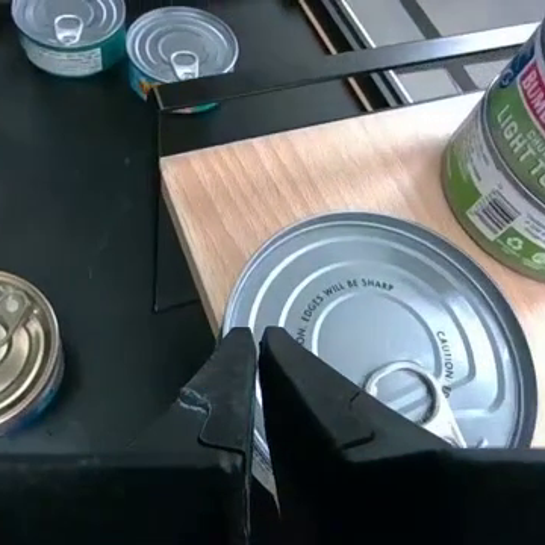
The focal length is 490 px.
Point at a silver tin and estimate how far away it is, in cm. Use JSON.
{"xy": [380, 297], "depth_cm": 15.2}
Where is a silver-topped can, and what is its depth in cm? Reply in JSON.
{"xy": [71, 29], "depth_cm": 37.5}
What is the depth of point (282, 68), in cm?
17.3
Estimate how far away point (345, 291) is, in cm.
15.2
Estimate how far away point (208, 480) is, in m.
0.034
